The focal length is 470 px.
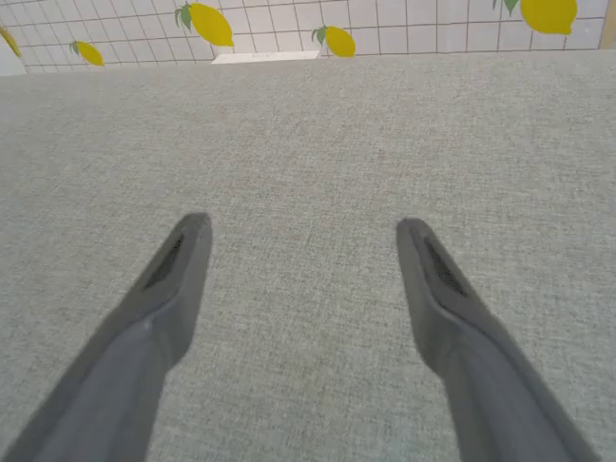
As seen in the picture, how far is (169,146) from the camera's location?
0.864 ft

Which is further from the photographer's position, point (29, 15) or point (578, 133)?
point (29, 15)

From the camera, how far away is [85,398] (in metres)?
0.063

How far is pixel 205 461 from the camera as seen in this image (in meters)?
0.139

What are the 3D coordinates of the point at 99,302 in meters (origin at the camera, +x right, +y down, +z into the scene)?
(-0.083, 0.028, 0.186)

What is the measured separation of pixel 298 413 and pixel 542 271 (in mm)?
93

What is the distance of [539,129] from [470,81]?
0.213ft

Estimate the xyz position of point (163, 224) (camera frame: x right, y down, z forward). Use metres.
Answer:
(-0.066, -0.003, 0.213)

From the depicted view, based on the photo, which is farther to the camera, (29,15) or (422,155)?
(29,15)

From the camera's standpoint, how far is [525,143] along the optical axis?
0.215 meters

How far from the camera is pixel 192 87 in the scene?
0.331m

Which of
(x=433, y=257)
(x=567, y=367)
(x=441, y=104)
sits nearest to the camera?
(x=433, y=257)

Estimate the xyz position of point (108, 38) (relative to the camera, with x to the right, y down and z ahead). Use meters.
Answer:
(-0.436, -0.421, 0.977)

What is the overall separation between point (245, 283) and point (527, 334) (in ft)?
0.316

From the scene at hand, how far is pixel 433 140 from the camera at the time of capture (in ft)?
0.749

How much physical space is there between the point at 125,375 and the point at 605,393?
128mm

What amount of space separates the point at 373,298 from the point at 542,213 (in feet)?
0.245

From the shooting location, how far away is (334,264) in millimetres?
181

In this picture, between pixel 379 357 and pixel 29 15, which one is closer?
pixel 379 357

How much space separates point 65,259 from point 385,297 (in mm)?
142

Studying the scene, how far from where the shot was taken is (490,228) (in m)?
0.181

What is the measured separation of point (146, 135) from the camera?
0.279m

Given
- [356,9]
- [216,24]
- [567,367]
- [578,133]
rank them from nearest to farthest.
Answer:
[567,367] → [578,133] → [356,9] → [216,24]
